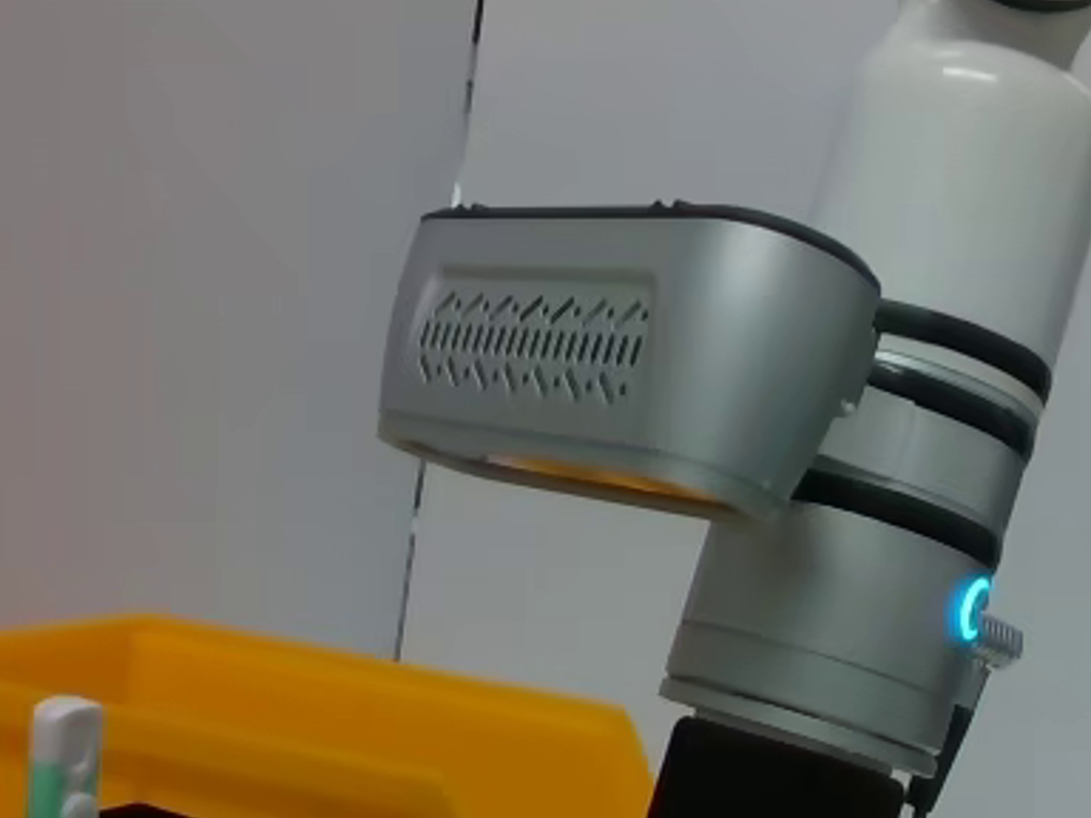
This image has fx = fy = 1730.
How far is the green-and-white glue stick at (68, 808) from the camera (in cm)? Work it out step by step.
Actual size: about 1.4 cm
Edges: (25, 806), (96, 810)
Apparent size = sqrt((96 - 25)^2 + (810 - 806)^2) = 71 px
Distance from the camera = focal length * actual size / apparent size = 1730 * 1.4 / 71 = 34.1 cm
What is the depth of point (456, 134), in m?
0.86
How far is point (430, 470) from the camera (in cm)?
88.7
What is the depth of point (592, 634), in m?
0.87
